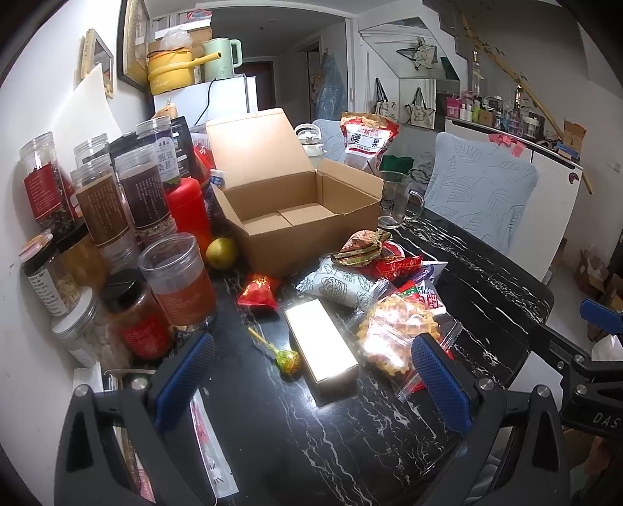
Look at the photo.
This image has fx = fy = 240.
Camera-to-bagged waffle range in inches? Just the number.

9.2

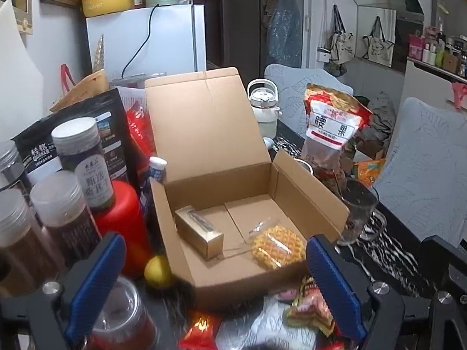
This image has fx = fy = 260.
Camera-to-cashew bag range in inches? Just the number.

20.6

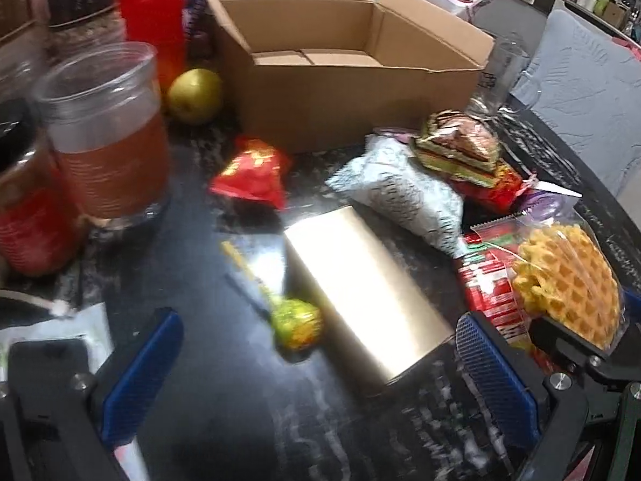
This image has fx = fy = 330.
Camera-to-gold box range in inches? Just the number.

6.4

